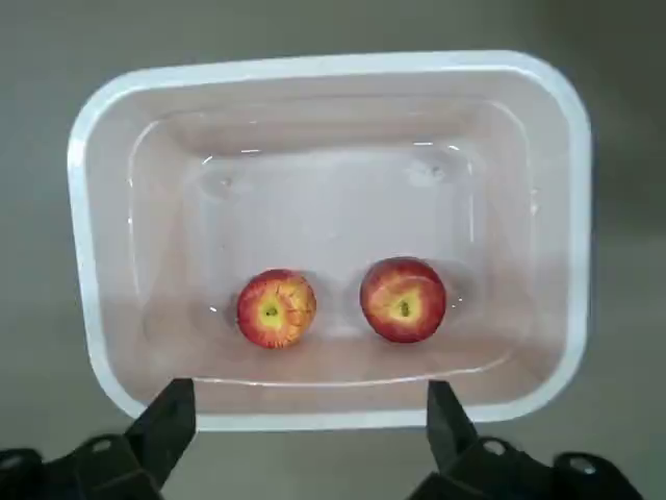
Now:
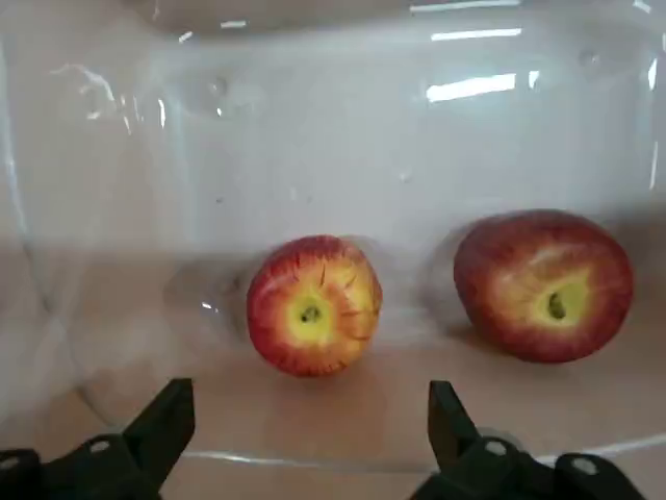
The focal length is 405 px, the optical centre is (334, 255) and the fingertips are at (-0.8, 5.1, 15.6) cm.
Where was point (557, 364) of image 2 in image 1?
[409, 343]
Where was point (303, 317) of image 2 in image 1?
[267, 313]
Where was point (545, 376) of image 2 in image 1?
[406, 351]
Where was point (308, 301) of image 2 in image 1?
[270, 304]
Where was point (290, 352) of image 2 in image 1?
[260, 333]
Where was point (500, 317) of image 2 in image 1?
[373, 315]
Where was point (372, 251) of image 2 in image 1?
[313, 279]
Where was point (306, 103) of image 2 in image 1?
[277, 193]
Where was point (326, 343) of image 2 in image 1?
[279, 327]
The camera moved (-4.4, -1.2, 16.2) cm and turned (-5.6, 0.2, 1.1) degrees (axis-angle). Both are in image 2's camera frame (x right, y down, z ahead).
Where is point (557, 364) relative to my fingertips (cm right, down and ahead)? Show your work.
In image 1: (409, 343)
Lens distortion: small
Corrected for the turn = (409, 343) rotated by (5.6, -0.2, -1.1) degrees = (408, 301)
Disparity in x = 408 − 557 = -149 px
Pixels from centre = 408 − 334 = 74 px
Depth = (focal length × move right − pixels from centre × move ahead) ÷ disparity = (405 × (-4.4) − 74 × 16.2) ÷ (-149) = (-1782 − 1198.8) ÷ (-149) = -2980.8 ÷ (-149) = 20.0 cm
Right of the camera = (x − centre x) × depth ÷ focal length = (557 − 334) × 20.0 ÷ 405 = 11.0 cm
Down from the camera = (y − centre y) × depth ÷ focal length = (364 − 255) × 20.0 ÷ 405 = 5.4 cm
From the fingertips = (right, down, depth) − fingertips = (11.0, 5.4, 20.0) − (-0.8, 5.1, 15.6) = (11.8, 0.3, 4.4) cm
Between the fingers? no
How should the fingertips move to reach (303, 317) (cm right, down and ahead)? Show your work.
In image 1: (267, 313)
Lens distortion: small
Corrected for the turn = (267, 313) rotated by (5.6, -0.2, -1.1) degrees = (267, 274)
Disparity in y = 274 − 317 = -43 px
Pixels from centre = 274 − 255 = 19 px
Depth = (focal length × move down − pixels from centre × move ahead) ÷ disparity = (405 × (-1.2) − 19 × 16.2) ÷ (-43) = (-486 − 307.8) ÷ (-43) = -793.8 ÷ (-43) = 18.5 cm
Right of the camera = (x − centre x) × depth ÷ focal length = (303 − 334) × 18.5 ÷ 405 = -1.4 cm
Down from the camera = (y − centre y) × depth ÷ focal length = (317 − 255) × 18.5 ÷ 405 = 2.8 cm
From the fingertips = (right, down, depth) − fingertips = (-1.4, 2.8, 18.5) − (-0.8, 5.1, 15.6) = (-0.6, -2.3, 2.9) cm
Between the fingers? no
